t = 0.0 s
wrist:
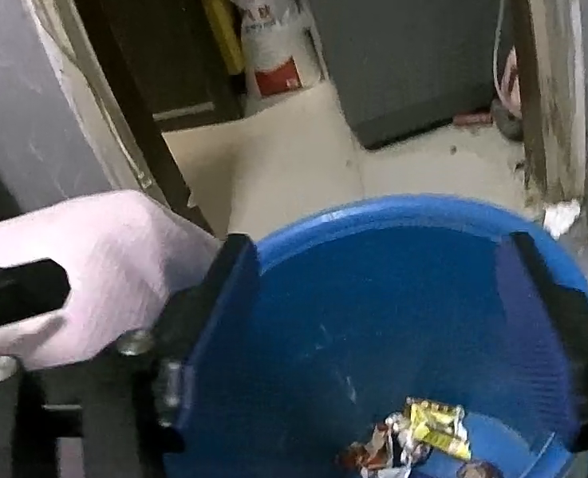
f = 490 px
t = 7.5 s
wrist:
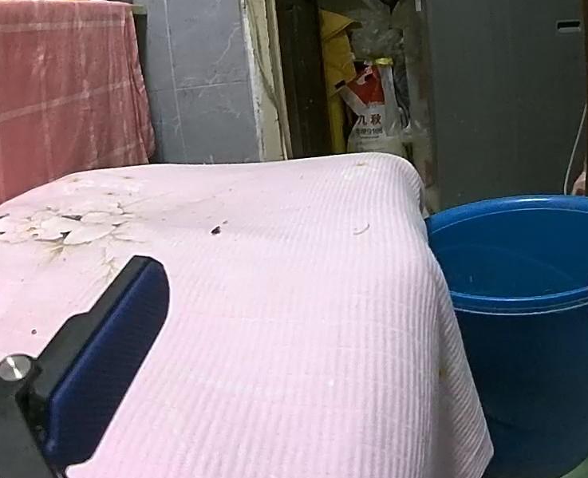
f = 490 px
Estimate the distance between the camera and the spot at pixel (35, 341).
24.8cm.
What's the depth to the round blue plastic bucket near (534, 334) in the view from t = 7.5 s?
36.1cm.
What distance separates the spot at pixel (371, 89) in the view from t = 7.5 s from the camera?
175.2cm.
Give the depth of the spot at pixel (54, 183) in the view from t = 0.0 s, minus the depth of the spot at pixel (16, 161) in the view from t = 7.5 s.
20.3cm.
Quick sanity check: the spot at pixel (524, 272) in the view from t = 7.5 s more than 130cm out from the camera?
No.
